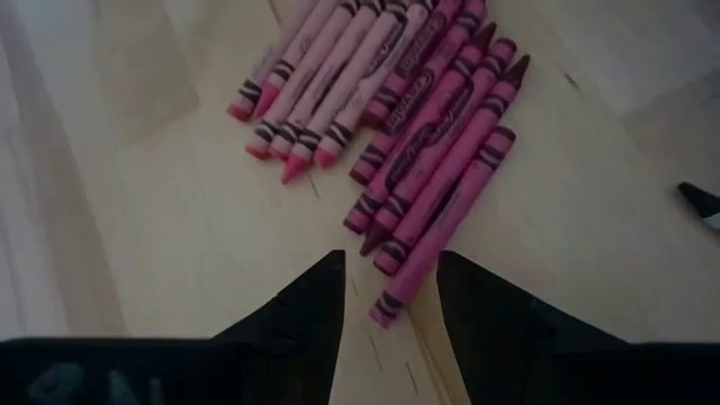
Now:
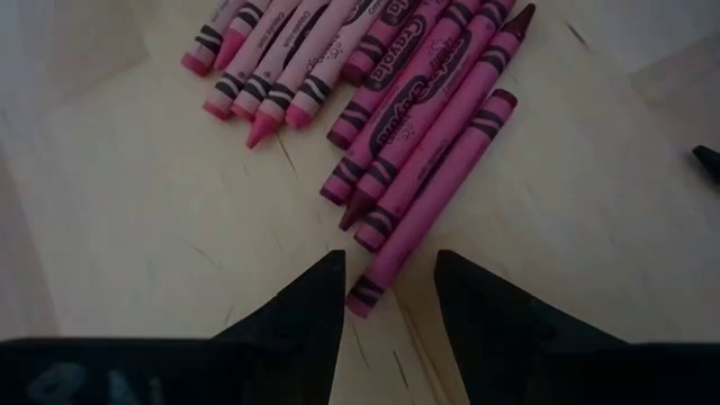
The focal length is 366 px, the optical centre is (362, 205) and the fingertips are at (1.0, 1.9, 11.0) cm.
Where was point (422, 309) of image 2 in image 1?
[431, 326]
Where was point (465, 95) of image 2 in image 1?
[468, 137]
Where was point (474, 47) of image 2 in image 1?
[476, 96]
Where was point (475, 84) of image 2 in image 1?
[477, 127]
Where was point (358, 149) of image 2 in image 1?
[375, 186]
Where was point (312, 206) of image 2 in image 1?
[336, 235]
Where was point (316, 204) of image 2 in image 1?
[340, 233]
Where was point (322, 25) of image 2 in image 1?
[344, 78]
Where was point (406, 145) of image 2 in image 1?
[418, 182]
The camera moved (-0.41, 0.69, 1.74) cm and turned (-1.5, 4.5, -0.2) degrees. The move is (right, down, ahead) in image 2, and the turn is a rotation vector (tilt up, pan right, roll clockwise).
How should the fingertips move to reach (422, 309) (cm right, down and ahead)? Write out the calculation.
Match in image 1: (431, 326)
Lens distortion: small
Corrected for the turn = (431, 326) rotated by (1.5, -4.5, 0.2) degrees = (401, 314)
Disparity in x = 401 - 422 = -21 px
Pixels from centre = 401 - 362 = 39 px
Depth = (focal length * move right - pixels from centre * move ahead) / disparity = (366 * (-0.41) - 39 * 1.74) / (-21) = (-150.06 - 67.86) / (-21) = -217.92 / (-21) = 10.4 cm
Right of the camera = (x - centre x) * depth / focal length = (422 - 362) * 10.4 / 366 = 1.7 cm
Down from the camera = (y - centre y) * depth / focal length = (309 - 205) * 10.4 / 366 = 3.0 cm
From the fingertips = (right, down, depth) - fingertips = (1.7, 3.0, 10.4) - (1.0, 1.9, 11.0) = (0.7, 1.1, -0.6) cm
Between the fingers? yes
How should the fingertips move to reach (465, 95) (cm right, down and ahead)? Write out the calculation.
Match in image 1: (468, 137)
Lens distortion: small
Corrected for the turn = (468, 137) rotated by (1.5, -4.5, 0.2) degrees = (438, 129)
Disparity in y = 129 - 95 = 34 px
Pixels from centre = 129 - 205 = -76 px
Depth = (focal length * move down - pixels from centre * move ahead) / disparity = (366 * 0.69 - (-76) * 1.74) / 34 = (252.54 - (-132.24)) / 34 = 384.78 / 34 = 11.3 cm
Right of the camera = (x - centre x) * depth / focal length = (465 - 362) * 11.3 / 366 = 3.2 cm
Down from the camera = (y - centre y) * depth / focal length = (95 - 205) * 11.3 / 366 = -3.4 cm
From the fingertips = (right, down, depth) - fingertips = (3.2, -3.4, 11.3) - (1.0, 1.9, 11.0) = (2.2, -5.3, 0.3) cm
Between the fingers? no
